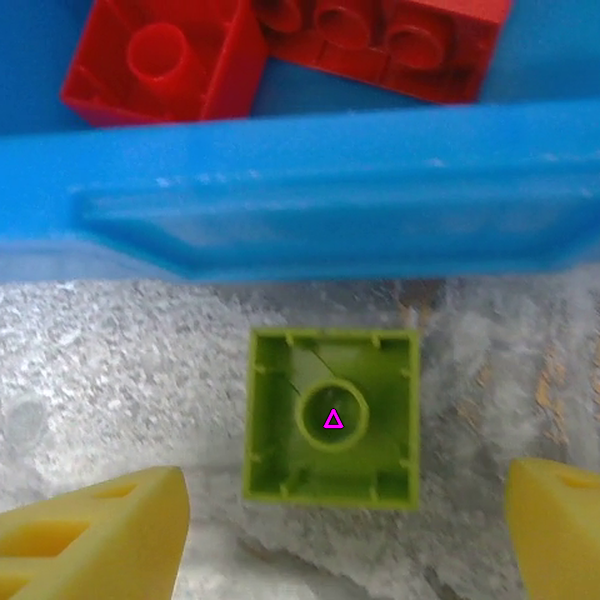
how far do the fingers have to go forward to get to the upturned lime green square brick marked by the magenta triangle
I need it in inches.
Around 0.5 inches
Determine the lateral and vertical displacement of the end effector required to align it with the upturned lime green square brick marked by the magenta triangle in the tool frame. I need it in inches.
0.1 inches left, 0.2 inches up
